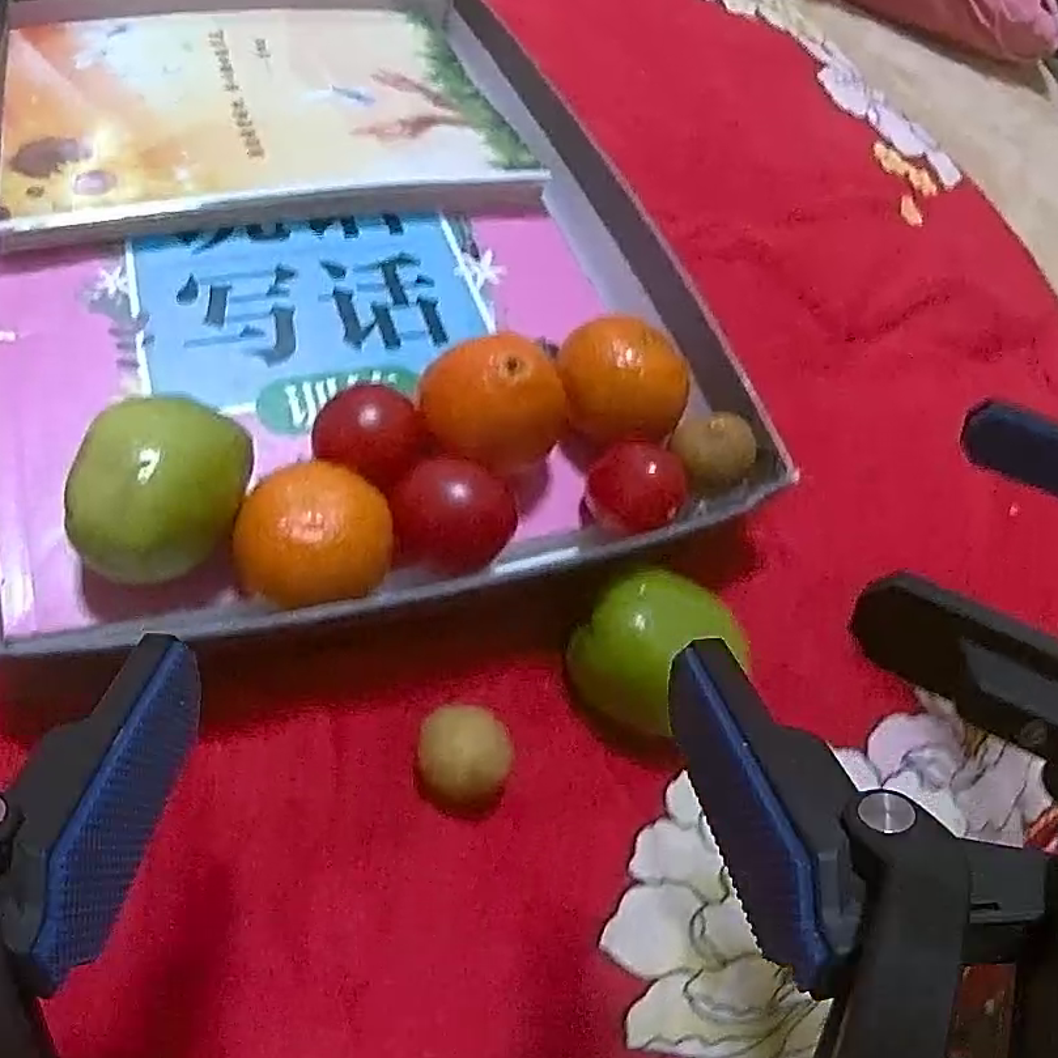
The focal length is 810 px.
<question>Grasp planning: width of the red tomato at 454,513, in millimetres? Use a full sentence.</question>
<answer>From the image, the width of the red tomato at 454,513 is estimated at 32mm.</answer>
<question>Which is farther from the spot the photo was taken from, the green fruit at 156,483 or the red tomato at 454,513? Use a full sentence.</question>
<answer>Of the green fruit at 156,483 and the red tomato at 454,513, the camera is farther from the red tomato.</answer>
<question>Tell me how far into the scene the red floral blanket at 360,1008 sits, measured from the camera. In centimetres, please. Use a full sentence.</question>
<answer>The distance from the camera to the red floral blanket at 360,1008 is 15.2cm.</answer>
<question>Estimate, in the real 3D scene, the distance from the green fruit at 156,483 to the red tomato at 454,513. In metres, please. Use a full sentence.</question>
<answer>distance from the green fruit at 156,483 to the red tomato at 454,513 is roughly 0.072m</answer>
